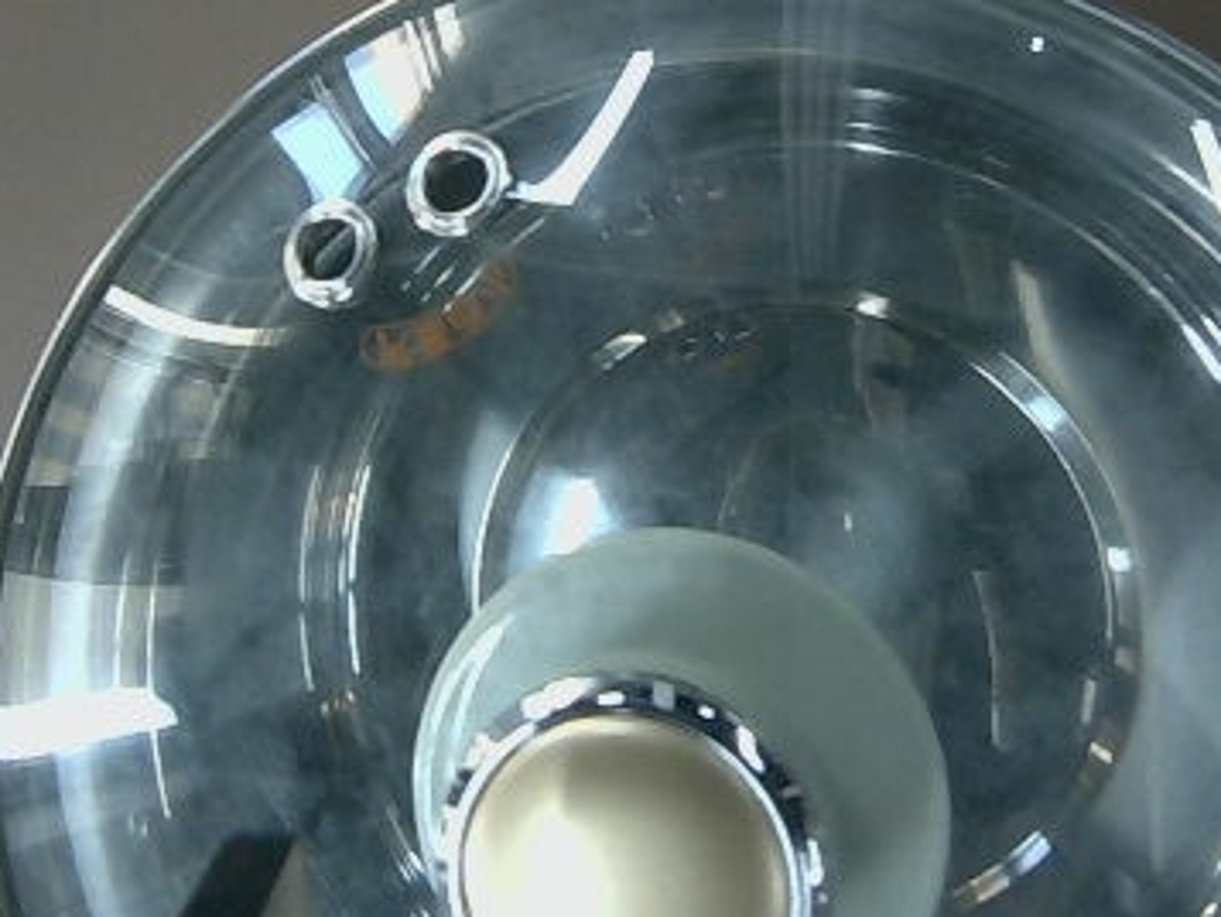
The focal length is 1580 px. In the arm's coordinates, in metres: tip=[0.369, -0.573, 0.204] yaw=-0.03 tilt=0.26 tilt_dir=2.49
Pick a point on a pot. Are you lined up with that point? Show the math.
Pot: at (757, 408)
Going straight down, the gripper lands at: (793, 831)
Gap right in the image ≈ -0.026 m
Gap up in the image ≈ 0.040 m
Image right, in the arm's axes = (cos(yaw), sin(yaw)) = (cos(-0.03), sin(-0.03)) = (1.000, -0.030)
Image up, in the arm's axes = (-sin(yaw), cos(yaw)) = (0.030, 1.000)
Move = gap right * image right + gap up * image up = -0.026 * (1.000, -0.030) + 0.040 * (0.030, 1.000) = (-0.025, 0.041) m
Target = tip + move = (0.369, -0.573) + (-0.025, 0.041) = (0.344, -0.532) m
Length of the move = sqrt((-0.025)^2 + 0.041^2) = 0.048 m
Lined up (within 0.02 m)? 0.048 >= 0.02, so no
